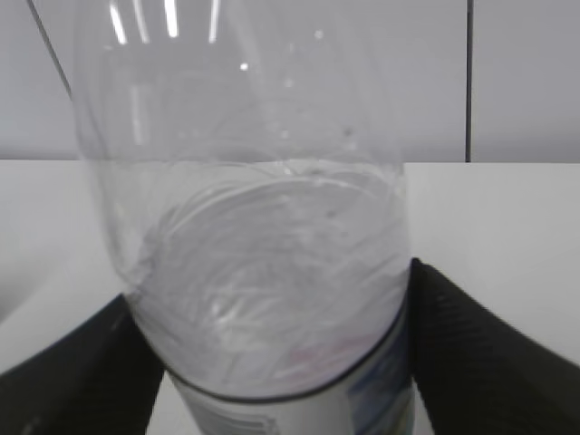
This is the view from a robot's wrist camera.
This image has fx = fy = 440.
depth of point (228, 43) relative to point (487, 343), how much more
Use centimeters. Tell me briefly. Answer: The additional distance from the camera to point (228, 43), beyond point (487, 343), is 29.3 cm.
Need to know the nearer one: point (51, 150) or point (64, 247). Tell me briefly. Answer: Point (51, 150) and point (64, 247) differ in depth, and the closer of them is point (64, 247).
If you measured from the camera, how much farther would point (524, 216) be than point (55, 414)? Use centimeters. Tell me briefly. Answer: The extra depth of point (524, 216) over point (55, 414) is 23.2 cm.
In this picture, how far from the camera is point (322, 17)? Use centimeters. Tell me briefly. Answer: Point (322, 17) is at a depth of 36.1 cm.
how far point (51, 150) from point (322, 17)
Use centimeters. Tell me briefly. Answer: A string stretched from point (51, 150) to point (322, 17) would measure 41.0 cm.
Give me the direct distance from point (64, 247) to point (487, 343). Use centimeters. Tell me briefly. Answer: A straight line from point (64, 247) to point (487, 343) would be 37.8 cm long.
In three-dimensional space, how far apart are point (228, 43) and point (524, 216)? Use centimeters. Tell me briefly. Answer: Measured in 3D, the distance from point (228, 43) to point (524, 216) is 26.1 cm.
